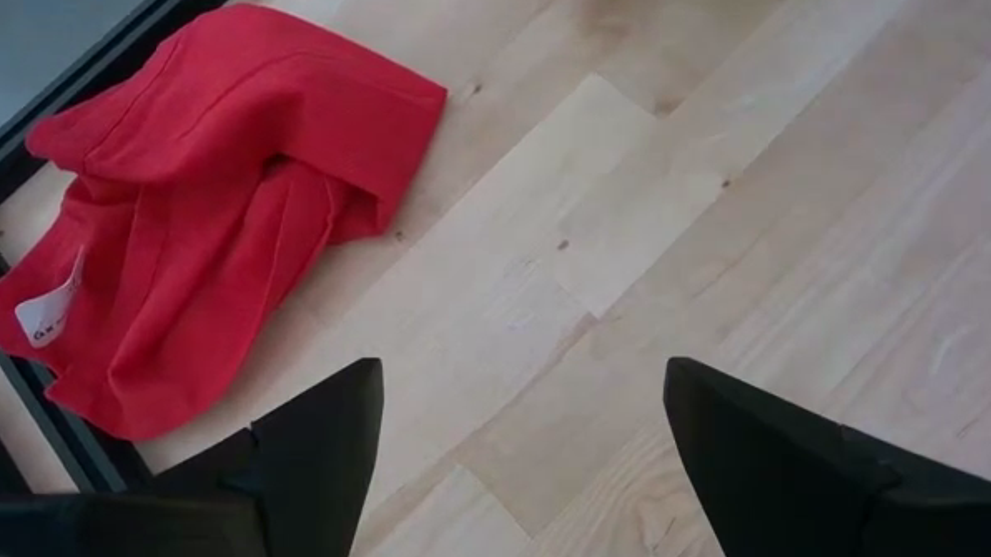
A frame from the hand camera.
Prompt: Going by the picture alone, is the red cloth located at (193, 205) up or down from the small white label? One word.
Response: Up

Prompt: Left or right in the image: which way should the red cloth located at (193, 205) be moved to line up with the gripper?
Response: Right

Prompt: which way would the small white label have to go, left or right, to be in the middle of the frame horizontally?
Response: Right

